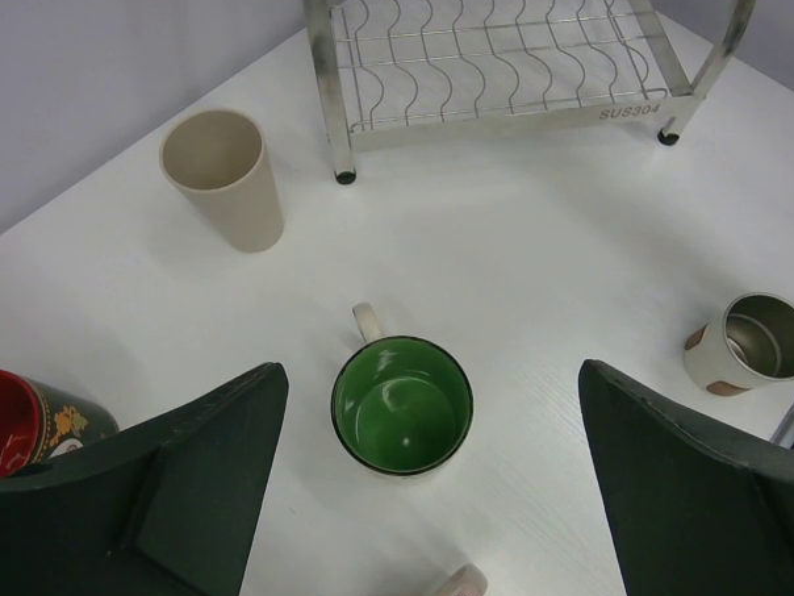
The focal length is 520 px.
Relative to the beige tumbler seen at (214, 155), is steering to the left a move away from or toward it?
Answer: Toward.
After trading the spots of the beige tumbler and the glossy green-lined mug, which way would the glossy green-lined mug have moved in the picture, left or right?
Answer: Left.
